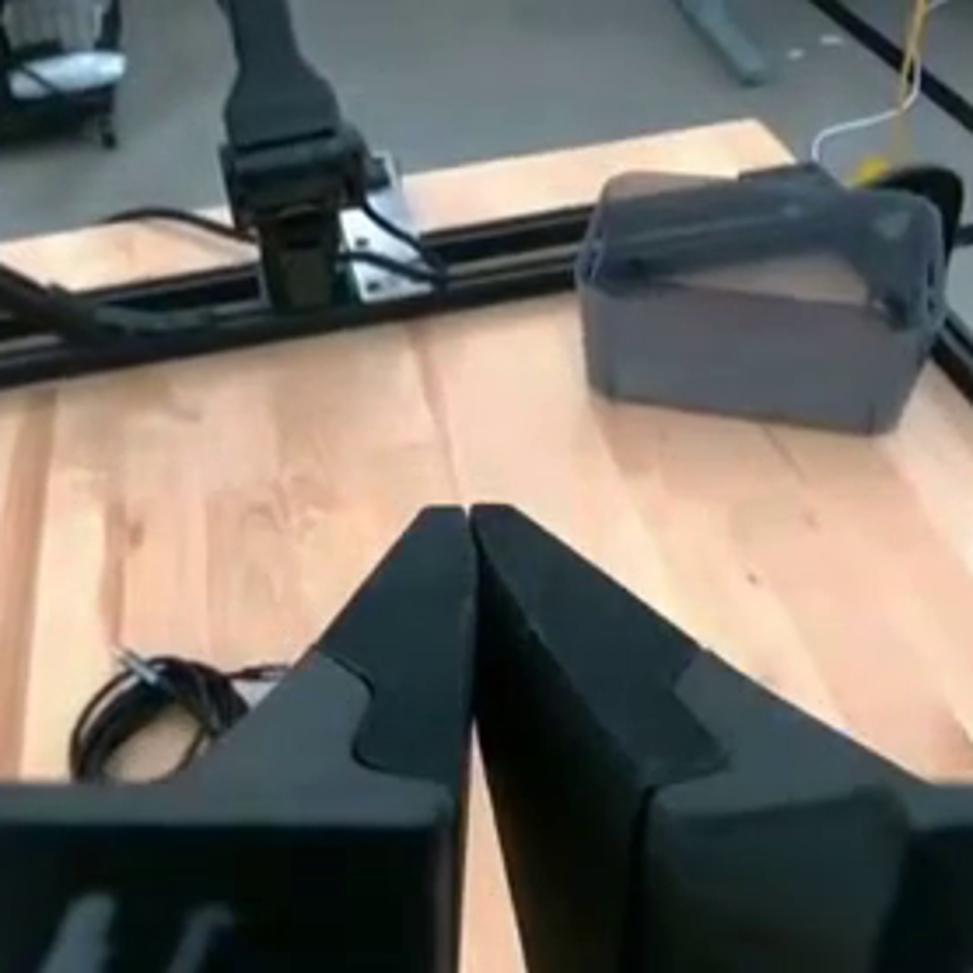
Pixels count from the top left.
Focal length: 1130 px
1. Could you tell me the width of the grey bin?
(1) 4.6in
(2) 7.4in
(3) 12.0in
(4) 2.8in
(2) 7.4in
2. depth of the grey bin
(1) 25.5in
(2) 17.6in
(1) 25.5in
